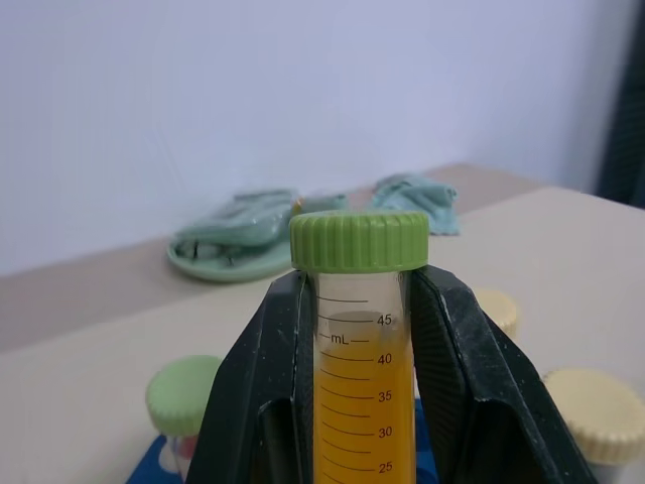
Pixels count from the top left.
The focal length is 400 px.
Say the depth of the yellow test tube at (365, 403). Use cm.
roughly 9.5 centimetres
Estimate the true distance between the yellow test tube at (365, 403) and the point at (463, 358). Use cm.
roughly 4.0 centimetres
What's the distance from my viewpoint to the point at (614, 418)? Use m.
roughly 0.133 metres
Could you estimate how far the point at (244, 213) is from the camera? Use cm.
roughly 51.4 centimetres
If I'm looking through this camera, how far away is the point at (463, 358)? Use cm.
roughly 6.3 centimetres
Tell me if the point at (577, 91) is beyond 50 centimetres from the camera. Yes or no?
yes
